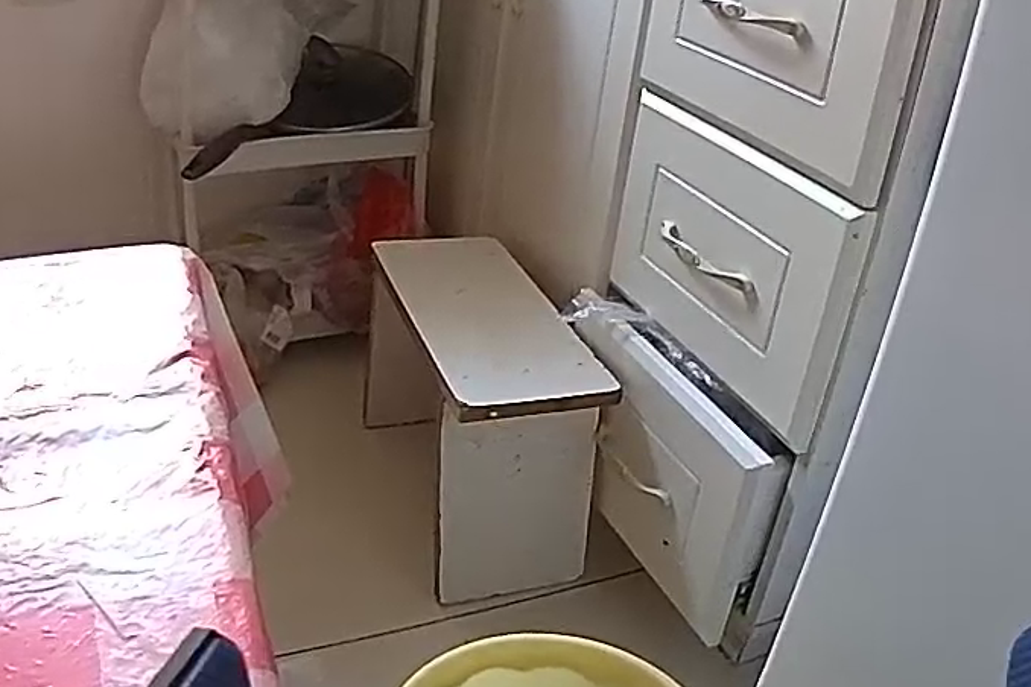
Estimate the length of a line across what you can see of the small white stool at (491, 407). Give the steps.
Actual span ≈ 37.5 cm
Edges: (479, 598), (502, 246)
Span in the image = √((502 - 479)² + (598 - 246)²) = 353 px
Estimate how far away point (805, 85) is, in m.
0.64
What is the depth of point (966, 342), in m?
0.36
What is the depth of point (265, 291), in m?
1.15
